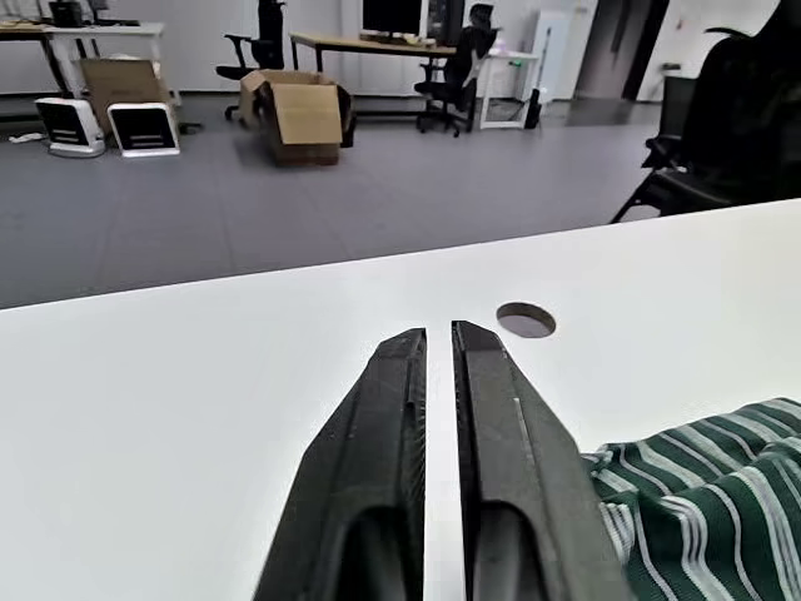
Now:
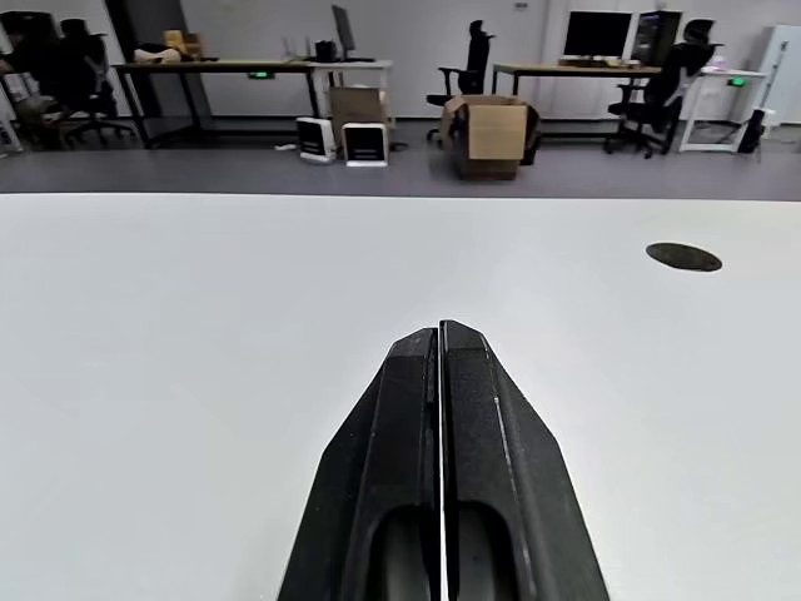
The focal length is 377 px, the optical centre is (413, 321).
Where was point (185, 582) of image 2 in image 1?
out of view
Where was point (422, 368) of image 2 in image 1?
on the gripper
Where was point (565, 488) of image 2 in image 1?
on the gripper
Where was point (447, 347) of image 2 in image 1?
on the gripper
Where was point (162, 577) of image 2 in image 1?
out of view
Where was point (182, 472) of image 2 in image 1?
out of view
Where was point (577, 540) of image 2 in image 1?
on the gripper
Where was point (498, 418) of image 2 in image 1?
on the gripper
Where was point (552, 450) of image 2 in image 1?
on the gripper
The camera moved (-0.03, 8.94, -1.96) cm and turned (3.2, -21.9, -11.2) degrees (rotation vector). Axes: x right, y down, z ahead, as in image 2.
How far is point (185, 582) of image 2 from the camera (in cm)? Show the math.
In image 1: out of view, so can't triangulate
Depth by eye ~ 14.4 cm
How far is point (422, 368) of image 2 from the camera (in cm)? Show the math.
In image 1: it moves with the camera, so can't triangulate
Depth by eye ~ 7.5 cm
